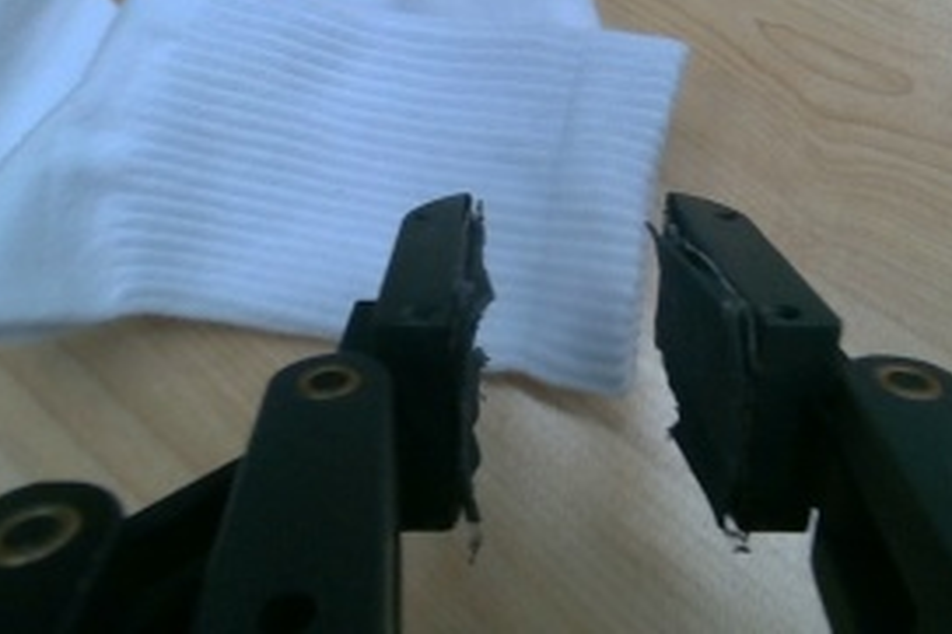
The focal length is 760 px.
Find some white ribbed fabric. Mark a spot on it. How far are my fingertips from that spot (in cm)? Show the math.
Where the fingertips would meet: pixel (563, 257), depth ≈ 11.2 cm
White ribbed fabric: pixel (278, 113), depth ≈ 16.1 cm
Forward = object depth - fingertip depth = 16.1 - 11.2 = 4.9 cm
Right of the fingertips ≈ -5.6 cm
Down from the fingertips ≈ -2.7 cm
Distance = sqrt(forward^2 + right^2 + down^2) = sqrt(4.9^2 + (-5.6)^2 + (-2.7)^2) = 7.9 cm
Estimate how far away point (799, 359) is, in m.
0.072
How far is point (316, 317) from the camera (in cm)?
14.6
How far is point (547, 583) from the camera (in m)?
0.135
